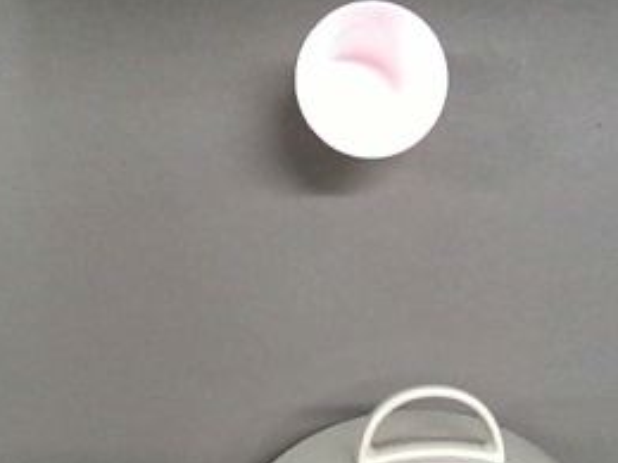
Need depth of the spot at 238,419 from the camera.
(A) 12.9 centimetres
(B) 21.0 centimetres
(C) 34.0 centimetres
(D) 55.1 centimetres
D
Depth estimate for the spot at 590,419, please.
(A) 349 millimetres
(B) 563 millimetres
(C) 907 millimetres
B
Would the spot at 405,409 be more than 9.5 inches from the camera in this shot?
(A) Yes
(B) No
A
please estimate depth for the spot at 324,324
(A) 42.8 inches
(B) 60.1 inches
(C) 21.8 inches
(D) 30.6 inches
C
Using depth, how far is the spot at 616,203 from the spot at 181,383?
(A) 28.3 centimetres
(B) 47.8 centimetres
A
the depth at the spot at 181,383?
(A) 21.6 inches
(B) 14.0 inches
A
